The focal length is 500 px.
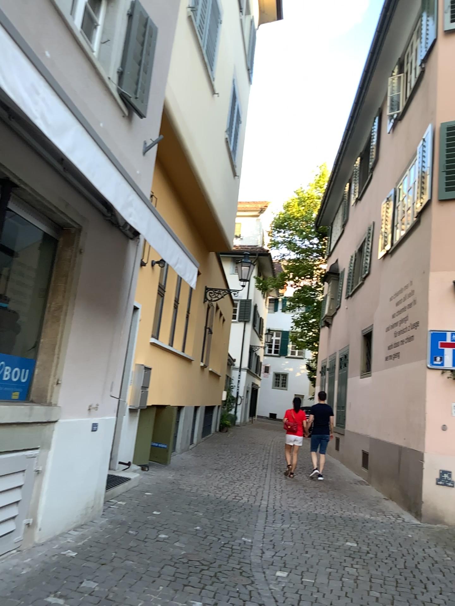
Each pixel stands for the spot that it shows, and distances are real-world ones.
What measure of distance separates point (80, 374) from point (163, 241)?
1551mm

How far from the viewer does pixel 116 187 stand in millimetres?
2984

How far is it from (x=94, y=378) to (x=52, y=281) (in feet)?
3.56

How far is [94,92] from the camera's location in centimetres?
432

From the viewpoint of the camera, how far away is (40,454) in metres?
3.94

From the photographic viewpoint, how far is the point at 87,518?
4852 mm

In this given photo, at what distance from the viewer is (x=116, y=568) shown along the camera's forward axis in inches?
148

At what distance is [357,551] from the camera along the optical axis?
16.3ft

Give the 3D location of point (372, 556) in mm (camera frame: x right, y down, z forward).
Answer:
(1406, 2515, 4875)

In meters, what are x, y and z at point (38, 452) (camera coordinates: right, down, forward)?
(-1.46, 1.21, 3.90)

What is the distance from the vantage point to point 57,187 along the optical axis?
160 inches

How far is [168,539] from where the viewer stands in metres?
4.57

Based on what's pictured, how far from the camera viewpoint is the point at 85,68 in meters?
4.14

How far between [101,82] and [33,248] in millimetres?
1623

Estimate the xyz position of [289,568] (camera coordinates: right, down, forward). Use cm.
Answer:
(53, 233, 431)
